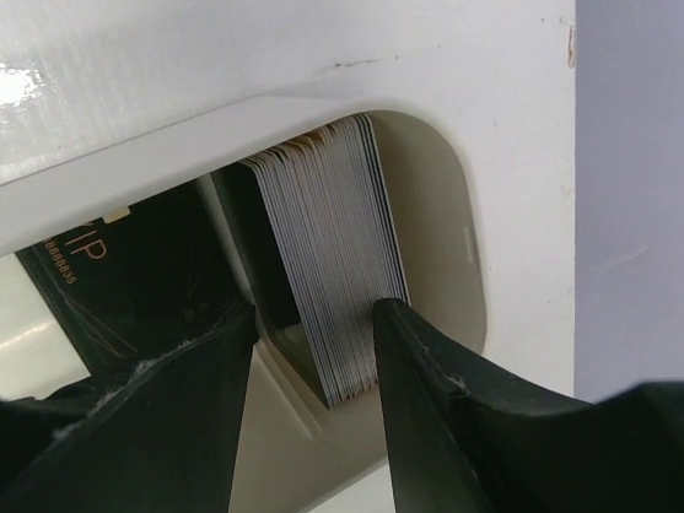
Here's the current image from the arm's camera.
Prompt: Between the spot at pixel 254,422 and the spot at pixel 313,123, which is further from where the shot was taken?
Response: The spot at pixel 254,422.

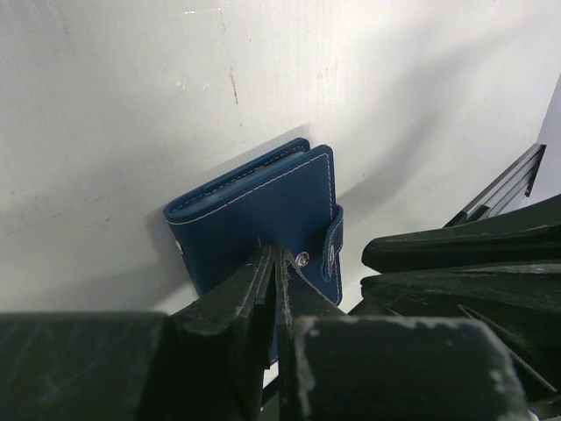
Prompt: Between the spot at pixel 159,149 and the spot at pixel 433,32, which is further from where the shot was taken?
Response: The spot at pixel 433,32.

